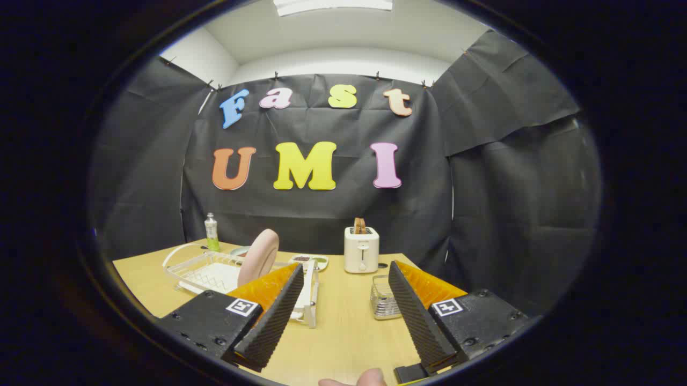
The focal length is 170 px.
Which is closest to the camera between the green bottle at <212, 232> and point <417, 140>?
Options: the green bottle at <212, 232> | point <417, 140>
the green bottle at <212, 232>
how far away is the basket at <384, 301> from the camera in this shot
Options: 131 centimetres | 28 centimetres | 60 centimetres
28 centimetres
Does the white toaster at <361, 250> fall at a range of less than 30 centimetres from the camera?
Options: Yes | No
No
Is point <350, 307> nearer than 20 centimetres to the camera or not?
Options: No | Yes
No
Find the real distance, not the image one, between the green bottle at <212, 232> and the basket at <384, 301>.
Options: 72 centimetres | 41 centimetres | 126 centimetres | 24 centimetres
72 centimetres
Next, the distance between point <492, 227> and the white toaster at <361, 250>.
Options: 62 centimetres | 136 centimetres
62 centimetres
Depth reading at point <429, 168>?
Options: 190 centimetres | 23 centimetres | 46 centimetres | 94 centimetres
94 centimetres
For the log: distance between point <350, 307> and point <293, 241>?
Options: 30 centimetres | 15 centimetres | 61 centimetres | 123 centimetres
61 centimetres
